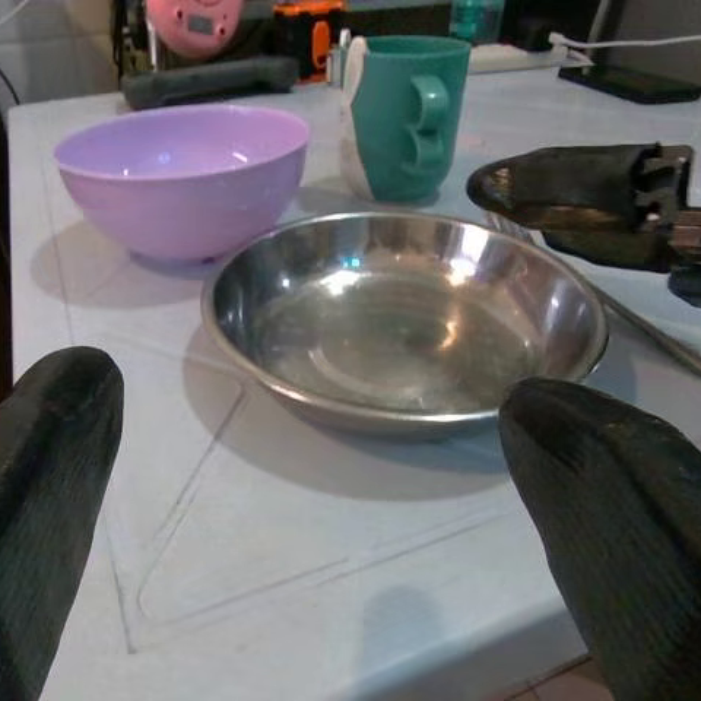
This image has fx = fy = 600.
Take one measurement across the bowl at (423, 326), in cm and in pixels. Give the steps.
Actual span ≈ 15.1 cm
Endpoints: (202, 307), (605, 342)
Apparent span = sqrt((605 - 202)^2 + (342 - 307)^2) = 405 px
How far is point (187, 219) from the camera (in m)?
0.29
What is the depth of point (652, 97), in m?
0.62
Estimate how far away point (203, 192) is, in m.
0.28
